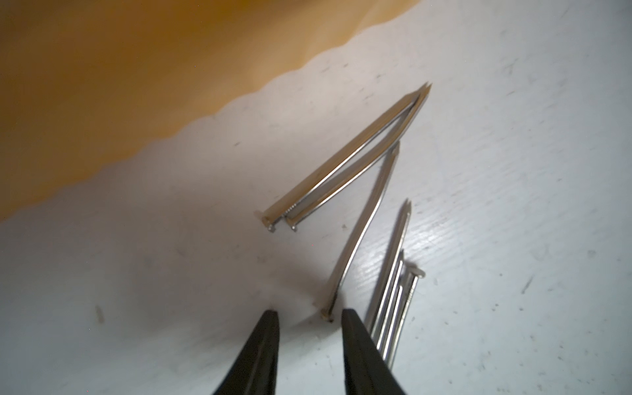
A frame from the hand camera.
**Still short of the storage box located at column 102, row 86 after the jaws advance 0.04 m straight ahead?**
nope

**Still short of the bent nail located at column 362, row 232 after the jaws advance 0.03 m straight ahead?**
nope

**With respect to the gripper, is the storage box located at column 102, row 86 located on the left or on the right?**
left

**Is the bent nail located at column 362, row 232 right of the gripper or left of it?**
right

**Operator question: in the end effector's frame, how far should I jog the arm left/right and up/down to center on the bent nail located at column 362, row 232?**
right 0.021 m, then up 0.032 m

